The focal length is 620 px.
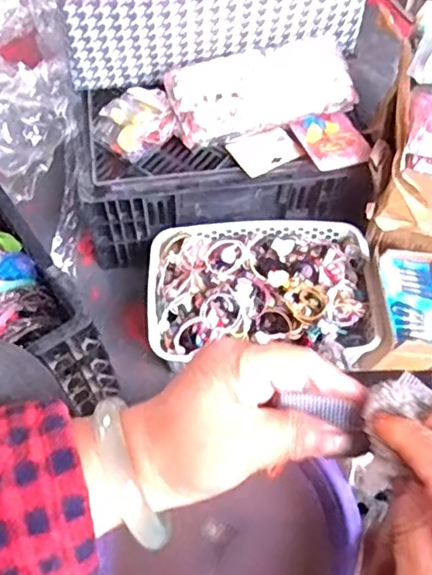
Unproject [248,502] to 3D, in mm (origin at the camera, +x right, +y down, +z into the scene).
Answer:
(42, 272, 806)

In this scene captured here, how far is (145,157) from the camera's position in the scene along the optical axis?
0.784 metres

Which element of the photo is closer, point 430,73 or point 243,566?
point 430,73

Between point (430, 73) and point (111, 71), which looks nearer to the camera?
point (430, 73)

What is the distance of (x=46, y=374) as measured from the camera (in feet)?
1.354

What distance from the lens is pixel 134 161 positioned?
30.59 inches

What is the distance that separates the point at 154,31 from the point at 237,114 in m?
0.144

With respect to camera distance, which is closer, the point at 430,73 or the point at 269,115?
the point at 430,73

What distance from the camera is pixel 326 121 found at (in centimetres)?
80.9

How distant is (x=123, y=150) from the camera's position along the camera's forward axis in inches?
30.43

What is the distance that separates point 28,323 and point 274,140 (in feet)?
1.278

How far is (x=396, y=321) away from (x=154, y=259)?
1.065 ft

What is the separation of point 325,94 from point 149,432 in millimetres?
613

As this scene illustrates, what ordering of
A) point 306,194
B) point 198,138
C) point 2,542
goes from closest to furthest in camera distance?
point 2,542, point 198,138, point 306,194

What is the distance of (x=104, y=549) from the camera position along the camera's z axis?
675 mm

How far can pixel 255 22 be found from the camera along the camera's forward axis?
750 mm

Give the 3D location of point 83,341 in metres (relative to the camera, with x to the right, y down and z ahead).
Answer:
(-0.143, 0.058, 0.673)

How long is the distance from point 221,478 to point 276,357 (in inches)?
2.38

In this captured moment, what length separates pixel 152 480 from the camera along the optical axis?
0.293 metres

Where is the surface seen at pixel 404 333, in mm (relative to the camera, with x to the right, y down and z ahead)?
(234, 56, 768)

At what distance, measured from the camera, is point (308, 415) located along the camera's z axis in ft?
1.004

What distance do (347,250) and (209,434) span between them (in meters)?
0.610

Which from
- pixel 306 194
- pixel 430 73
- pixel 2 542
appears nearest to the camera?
pixel 2 542
